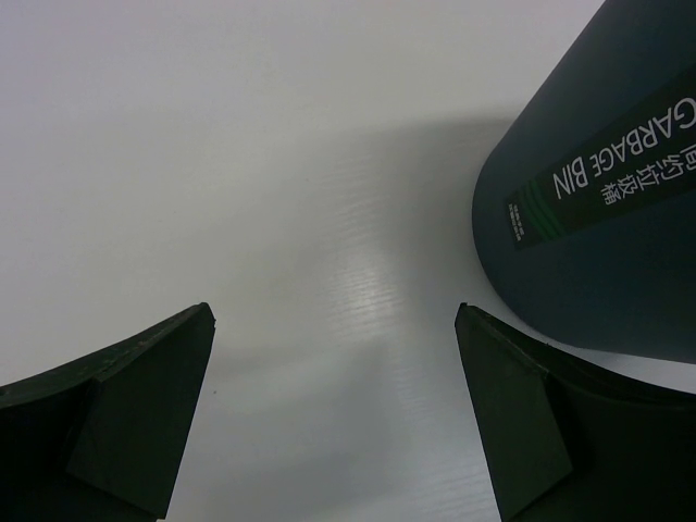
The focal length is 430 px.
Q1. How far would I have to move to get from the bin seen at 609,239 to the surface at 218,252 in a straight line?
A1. approximately 20.0 cm

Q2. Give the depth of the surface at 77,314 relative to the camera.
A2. approximately 24.2 cm

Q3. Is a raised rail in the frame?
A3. no

